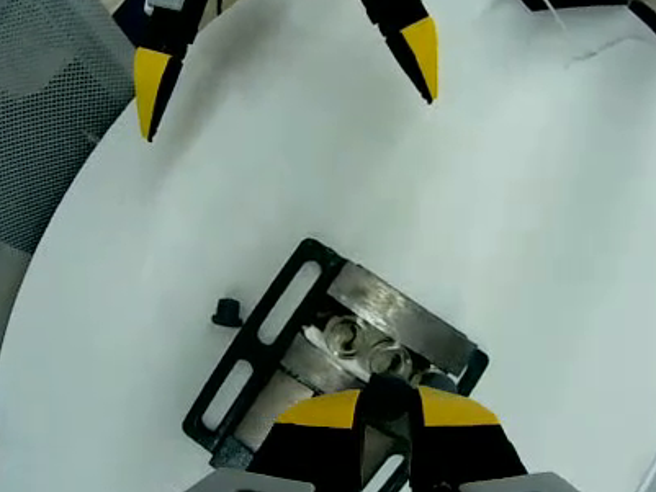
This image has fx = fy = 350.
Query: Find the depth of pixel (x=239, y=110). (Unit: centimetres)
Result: approximately 22.2 cm
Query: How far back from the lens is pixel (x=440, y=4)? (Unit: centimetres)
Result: approximately 24.0 cm
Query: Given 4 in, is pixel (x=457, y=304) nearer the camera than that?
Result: no
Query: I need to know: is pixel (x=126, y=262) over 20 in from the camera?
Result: no
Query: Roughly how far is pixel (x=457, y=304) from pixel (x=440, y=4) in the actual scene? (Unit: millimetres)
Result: approximately 255 mm
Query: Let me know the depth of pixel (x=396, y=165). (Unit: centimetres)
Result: approximately 21.5 cm
